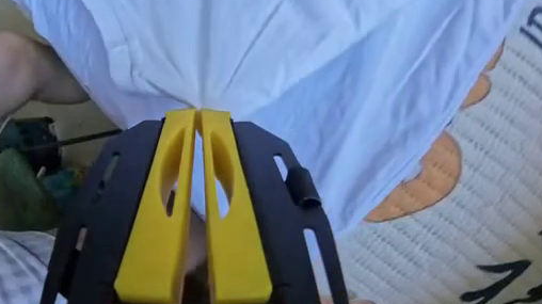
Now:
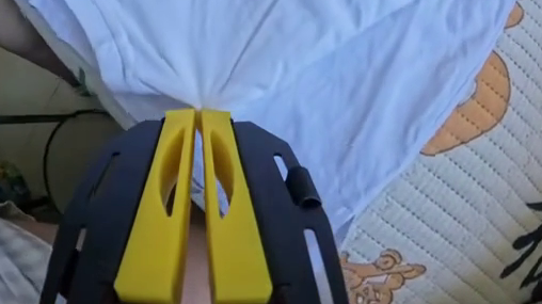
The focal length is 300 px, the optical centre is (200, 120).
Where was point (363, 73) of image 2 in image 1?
[313, 161]
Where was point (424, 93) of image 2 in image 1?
[364, 179]
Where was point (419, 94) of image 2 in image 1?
[360, 180]
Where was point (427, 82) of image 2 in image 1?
[368, 170]
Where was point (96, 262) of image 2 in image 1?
on the gripper
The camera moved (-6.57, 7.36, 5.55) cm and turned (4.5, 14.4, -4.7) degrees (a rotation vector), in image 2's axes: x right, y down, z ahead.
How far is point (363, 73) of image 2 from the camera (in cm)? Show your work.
Same point in image 1: (313, 161)
Lens distortion: too large to triangulate
Estimated depth ≈ 14.9 cm
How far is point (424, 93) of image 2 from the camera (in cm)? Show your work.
Same point in image 1: (364, 179)
Lens distortion: too large to triangulate
Estimated depth ≈ 13.6 cm
